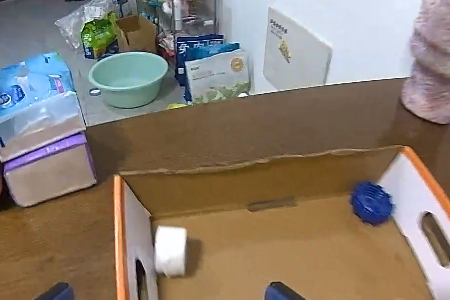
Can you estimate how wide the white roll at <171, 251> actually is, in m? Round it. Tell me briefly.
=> About 0.03m across.
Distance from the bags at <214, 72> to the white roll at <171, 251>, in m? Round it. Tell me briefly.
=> Estimated: 1.46m.
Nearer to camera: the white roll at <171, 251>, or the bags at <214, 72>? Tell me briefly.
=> The white roll.
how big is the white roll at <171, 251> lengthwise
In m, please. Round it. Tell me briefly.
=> Looks like 0.05m.
